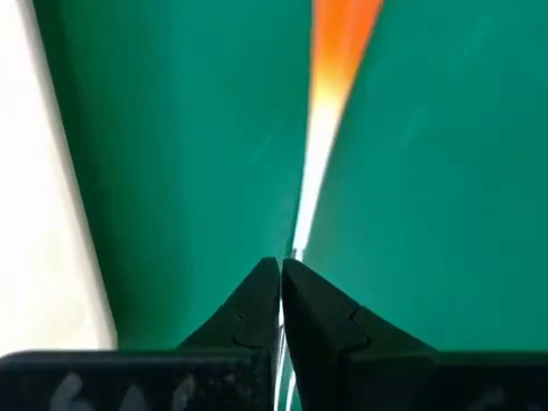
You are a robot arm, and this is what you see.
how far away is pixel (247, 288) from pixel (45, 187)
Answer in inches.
The real-world distance between pixel (45, 187) and pixel (247, 288) is approximately 4.3 in.
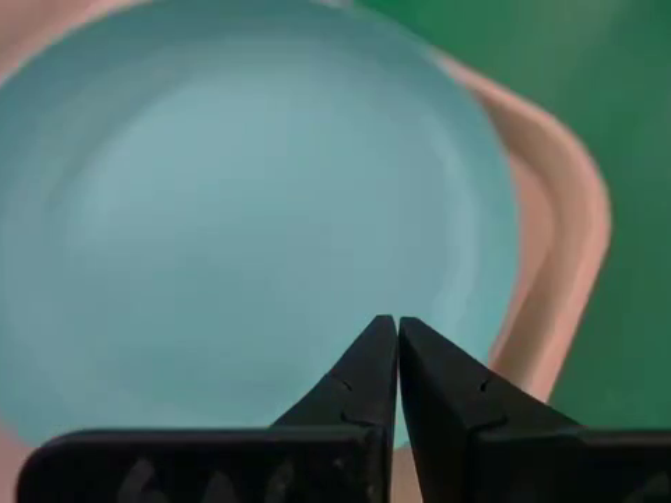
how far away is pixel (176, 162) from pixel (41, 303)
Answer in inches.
The real-world distance between pixel (41, 303) and pixel (176, 162) is approximately 3.7 in.
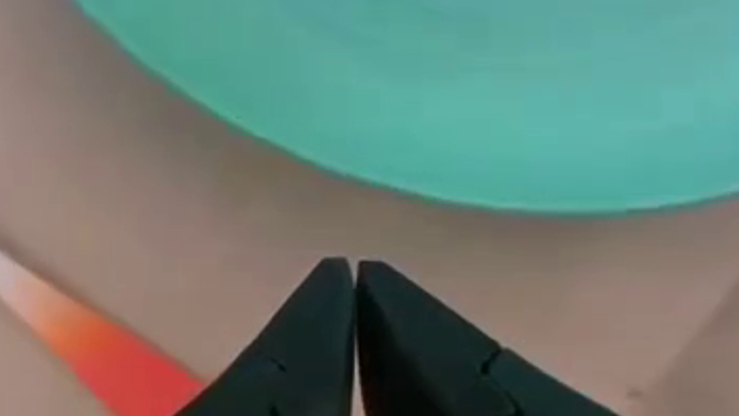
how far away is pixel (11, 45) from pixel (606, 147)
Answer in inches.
The real-world distance between pixel (606, 147) and pixel (11, 45) is approximately 5.4 in.
